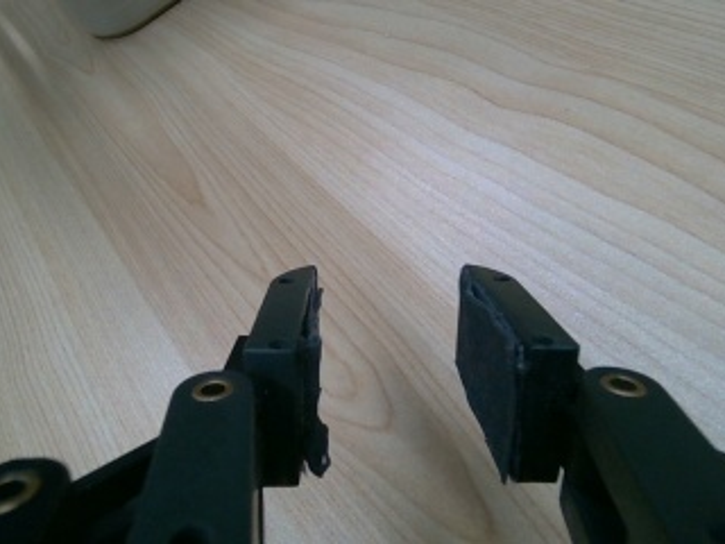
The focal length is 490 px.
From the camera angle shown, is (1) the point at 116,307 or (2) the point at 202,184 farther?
(2) the point at 202,184

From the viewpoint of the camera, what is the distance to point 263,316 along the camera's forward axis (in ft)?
0.27

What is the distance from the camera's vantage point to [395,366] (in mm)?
145

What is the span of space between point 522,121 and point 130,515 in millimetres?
171

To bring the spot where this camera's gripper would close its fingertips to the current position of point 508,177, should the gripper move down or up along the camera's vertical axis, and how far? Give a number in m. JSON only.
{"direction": "up", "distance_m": 0.039}

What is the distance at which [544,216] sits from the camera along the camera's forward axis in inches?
6.25

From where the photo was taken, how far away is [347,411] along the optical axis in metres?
0.14

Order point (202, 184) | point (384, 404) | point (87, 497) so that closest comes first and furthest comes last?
point (87, 497) → point (384, 404) → point (202, 184)

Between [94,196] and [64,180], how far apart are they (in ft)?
0.09

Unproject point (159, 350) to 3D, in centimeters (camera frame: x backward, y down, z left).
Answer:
(-16.7, 2.7, 7.0)

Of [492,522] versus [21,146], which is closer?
[492,522]

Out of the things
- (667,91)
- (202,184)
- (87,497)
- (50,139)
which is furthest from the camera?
(50,139)

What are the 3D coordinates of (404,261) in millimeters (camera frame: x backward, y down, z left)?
(-162, -3, -14)

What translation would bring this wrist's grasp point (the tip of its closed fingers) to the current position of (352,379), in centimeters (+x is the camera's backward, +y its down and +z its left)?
(-3.3, 2.5, 0.9)

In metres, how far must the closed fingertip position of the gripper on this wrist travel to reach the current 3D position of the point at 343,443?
0.05

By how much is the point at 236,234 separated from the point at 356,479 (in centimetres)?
9.9

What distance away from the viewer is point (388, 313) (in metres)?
0.15

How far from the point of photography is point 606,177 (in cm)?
16.1

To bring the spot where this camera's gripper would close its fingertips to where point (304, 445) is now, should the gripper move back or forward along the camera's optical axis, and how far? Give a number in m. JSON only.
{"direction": "back", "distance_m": 0.038}

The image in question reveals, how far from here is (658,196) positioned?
0.15 metres

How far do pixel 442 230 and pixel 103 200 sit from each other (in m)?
0.15

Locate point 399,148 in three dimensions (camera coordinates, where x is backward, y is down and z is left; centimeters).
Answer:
(-18.8, -4.7, -1.4)

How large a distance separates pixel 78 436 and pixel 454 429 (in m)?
0.12

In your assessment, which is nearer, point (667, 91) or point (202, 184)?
point (667, 91)

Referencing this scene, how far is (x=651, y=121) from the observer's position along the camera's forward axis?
0.17m

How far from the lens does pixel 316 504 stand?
0.13 m

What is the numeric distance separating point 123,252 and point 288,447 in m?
0.15
